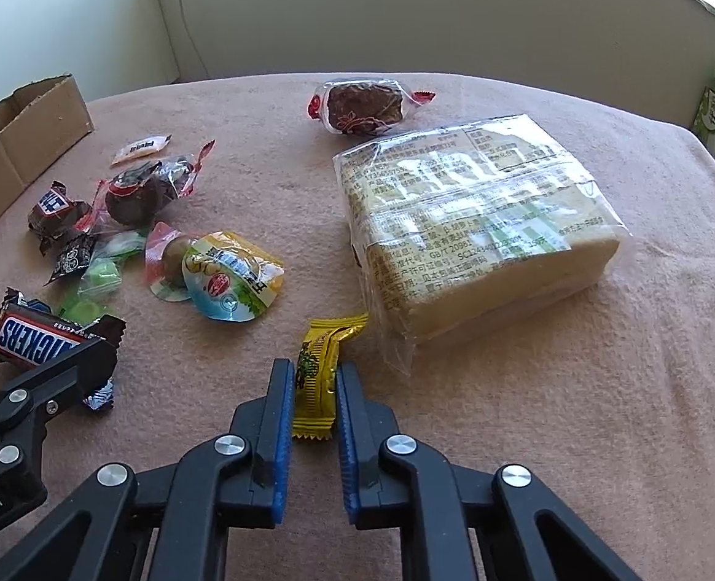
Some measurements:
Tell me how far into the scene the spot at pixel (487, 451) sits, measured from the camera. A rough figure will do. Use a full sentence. The spot at pixel (487, 451) is at a depth of 111 millimetres.
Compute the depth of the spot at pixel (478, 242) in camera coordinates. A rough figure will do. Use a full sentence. From the lens, the spot at pixel (478, 242) is about 125 millimetres away.
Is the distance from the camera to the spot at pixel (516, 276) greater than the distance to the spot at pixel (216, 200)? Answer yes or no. no
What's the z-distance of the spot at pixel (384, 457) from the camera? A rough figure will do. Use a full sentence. From the lens, the spot at pixel (384, 457) is about 77 millimetres away.
